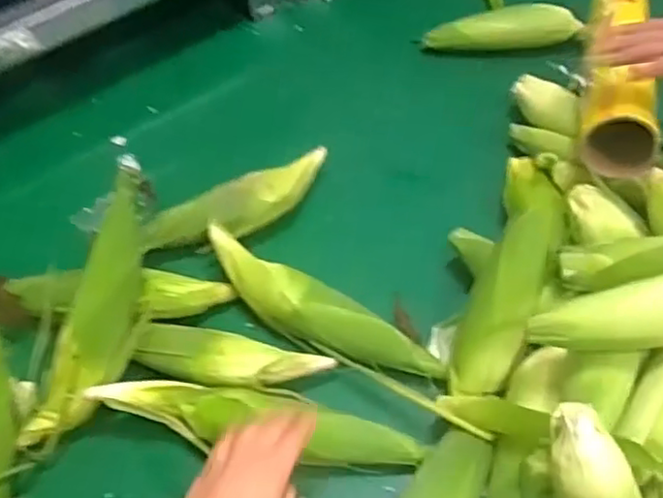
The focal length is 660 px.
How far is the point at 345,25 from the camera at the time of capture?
1.16m

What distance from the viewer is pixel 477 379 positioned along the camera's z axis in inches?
27.51

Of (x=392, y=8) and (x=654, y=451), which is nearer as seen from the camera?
(x=654, y=451)

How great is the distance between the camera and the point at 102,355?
2.369 ft

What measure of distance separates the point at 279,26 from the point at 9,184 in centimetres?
51.2

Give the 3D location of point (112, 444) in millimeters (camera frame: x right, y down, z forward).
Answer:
(-242, 216, 725)

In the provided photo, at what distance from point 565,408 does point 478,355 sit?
17.1 cm

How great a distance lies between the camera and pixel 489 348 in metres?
0.70

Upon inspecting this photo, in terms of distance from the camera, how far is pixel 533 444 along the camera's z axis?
0.62m

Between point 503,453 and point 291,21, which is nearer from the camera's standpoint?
point 503,453

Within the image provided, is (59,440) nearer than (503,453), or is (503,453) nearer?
(503,453)

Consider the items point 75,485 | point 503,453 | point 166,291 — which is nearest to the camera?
point 503,453

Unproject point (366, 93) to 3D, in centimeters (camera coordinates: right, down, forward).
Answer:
(5.8, -25.5, 108.1)

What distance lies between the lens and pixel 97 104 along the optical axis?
3.497ft

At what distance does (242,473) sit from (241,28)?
818 millimetres

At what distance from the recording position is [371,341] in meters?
0.73

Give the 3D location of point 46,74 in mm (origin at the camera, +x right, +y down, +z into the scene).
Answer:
(-497, -304, 1166)

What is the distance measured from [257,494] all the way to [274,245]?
40.5 centimetres

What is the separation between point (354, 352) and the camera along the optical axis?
2.439ft

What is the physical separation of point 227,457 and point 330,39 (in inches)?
31.36

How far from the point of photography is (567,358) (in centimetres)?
67.4

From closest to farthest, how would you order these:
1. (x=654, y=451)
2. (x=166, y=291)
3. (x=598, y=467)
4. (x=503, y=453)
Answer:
1. (x=598, y=467)
2. (x=654, y=451)
3. (x=503, y=453)
4. (x=166, y=291)

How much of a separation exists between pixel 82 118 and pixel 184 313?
455 millimetres
